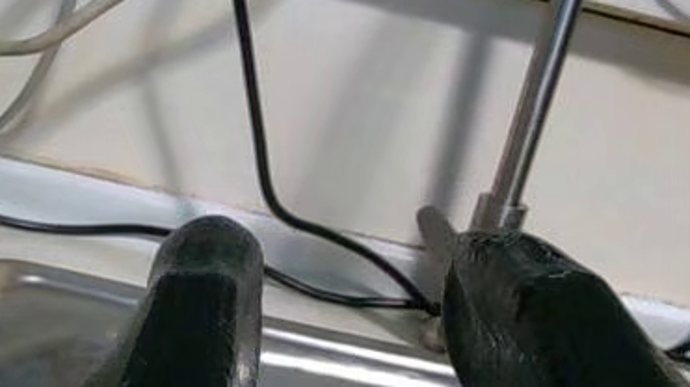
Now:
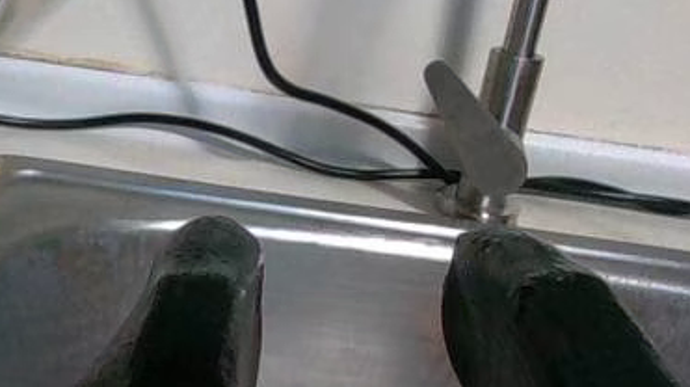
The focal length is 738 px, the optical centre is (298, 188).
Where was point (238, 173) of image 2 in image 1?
hidden
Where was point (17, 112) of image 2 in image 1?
[24, 215]
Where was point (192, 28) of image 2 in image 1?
[199, 149]
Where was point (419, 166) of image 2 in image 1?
[405, 297]
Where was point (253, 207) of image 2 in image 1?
hidden
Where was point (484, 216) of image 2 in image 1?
hidden
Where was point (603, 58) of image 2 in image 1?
[582, 207]
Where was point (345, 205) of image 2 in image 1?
[330, 331]
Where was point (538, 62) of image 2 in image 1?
[522, 211]
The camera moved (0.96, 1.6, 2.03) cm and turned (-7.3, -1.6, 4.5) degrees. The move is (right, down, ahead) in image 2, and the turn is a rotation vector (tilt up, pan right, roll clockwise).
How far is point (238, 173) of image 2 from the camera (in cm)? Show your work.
Same point in image 1: hidden, so can't triangulate
Depth ≈ 41.3 cm
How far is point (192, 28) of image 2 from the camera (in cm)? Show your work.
Same point in image 1: (199, 149)
Lens distortion: small
Corrected for the turn = (199, 149) rotated by (7.3, 1.6, -4.5) degrees = (212, 61)
Parallax in y = 61 − 28 = 33 px
Pixels from centre = 61 − 188 = -127 px
Depth = (focal length × move down − pixels from centre × move ahead) ÷ parallax = (738 × 1.6 − (-127) × 2.03) ÷ 33 = (1180.8 − (-257.81)) ÷ 33 = 1438.61 ÷ 33 = 43.6 cm
